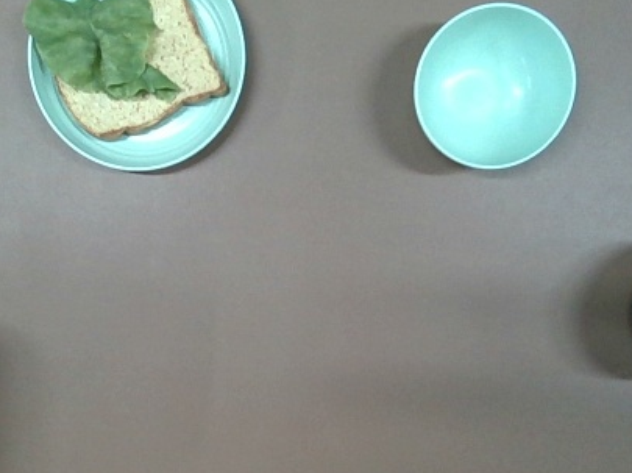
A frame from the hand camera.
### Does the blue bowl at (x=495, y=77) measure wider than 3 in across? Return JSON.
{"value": true}

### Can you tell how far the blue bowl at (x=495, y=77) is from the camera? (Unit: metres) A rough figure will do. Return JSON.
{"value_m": 0.55}

